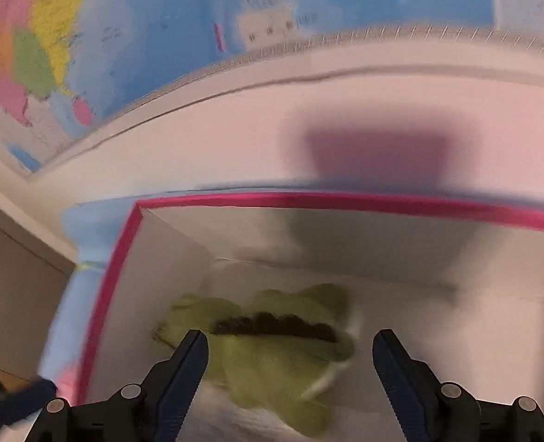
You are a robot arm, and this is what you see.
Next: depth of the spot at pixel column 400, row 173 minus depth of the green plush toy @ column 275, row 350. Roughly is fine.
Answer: Roughly 26 millimetres
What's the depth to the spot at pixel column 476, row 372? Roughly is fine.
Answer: Roughly 115 millimetres
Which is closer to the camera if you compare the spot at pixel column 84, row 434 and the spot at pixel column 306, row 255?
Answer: The spot at pixel column 84, row 434
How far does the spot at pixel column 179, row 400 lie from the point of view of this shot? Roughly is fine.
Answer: Roughly 73 millimetres
